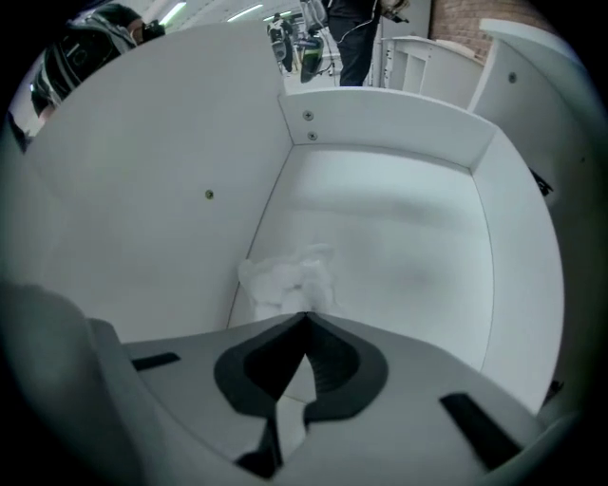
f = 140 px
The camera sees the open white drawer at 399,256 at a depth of 11.5 cm.
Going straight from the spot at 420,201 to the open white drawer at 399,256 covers 6.9 cm.
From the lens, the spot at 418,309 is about 9.7 cm away.
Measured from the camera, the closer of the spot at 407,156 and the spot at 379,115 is the spot at 379,115.
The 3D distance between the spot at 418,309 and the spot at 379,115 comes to 21.1 cm.
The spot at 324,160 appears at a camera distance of 17.1 cm.
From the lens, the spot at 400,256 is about 11.5 cm away.
